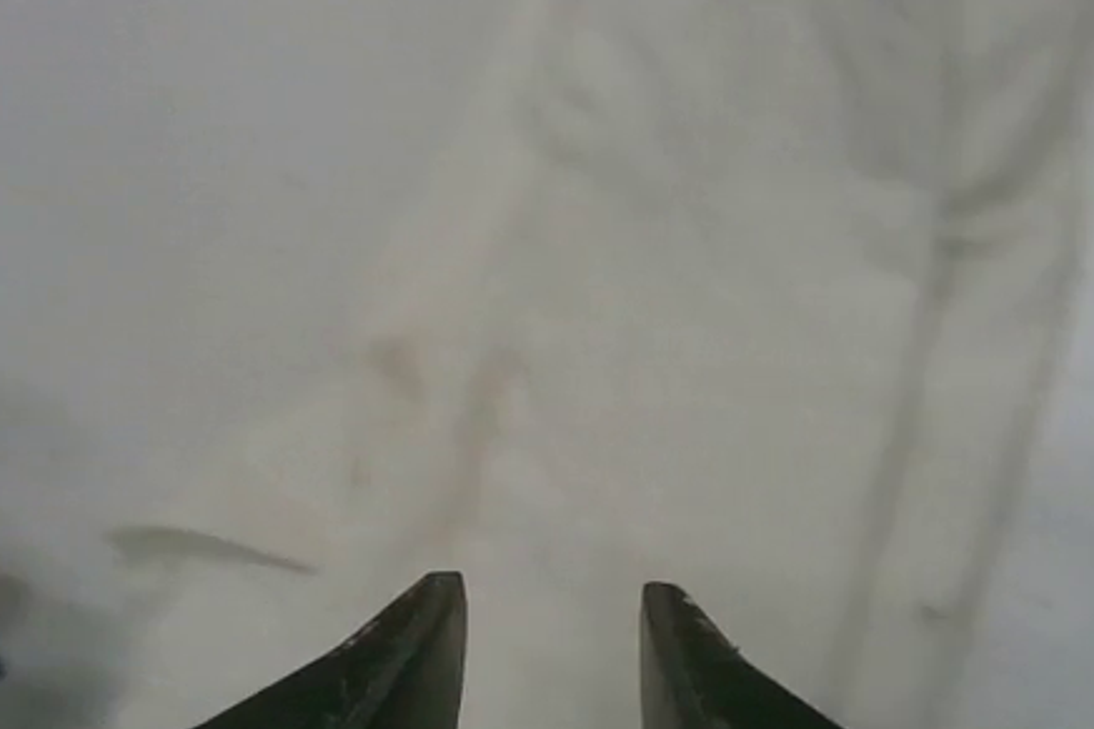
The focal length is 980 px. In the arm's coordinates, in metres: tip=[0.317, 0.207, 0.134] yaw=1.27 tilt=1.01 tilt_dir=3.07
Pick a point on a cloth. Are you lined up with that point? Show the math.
Cloth: pixel (714, 324)
Where the gripper would land if lowered straight down: (714, 601)
Error right in the image ~ 0.001 m
Error up in the image ~ 0.072 m
Image right, in the arm's axes = (cos(yaw), sin(yaw)) = (cos(1.27), sin(1.27)) = (0.296, 0.955)
Image up, in the arm's axes = (-sin(yaw), cos(yaw)) = (-0.955, 0.296)
Move = error right * image right + error up * image up = 0.001 * (0.296, 0.955) + 0.072 * (-0.955, 0.296) = (-0.068, 0.022) m
New position = tip + move = (0.317, 0.207) + (-0.068, 0.022) = (0.249, 0.229) m
Distance to move = sqrt((-0.068)**2 + 0.022**2) = 0.071 m
Lined up (within 0.02 m)? 0.071 >= 0.02, so no
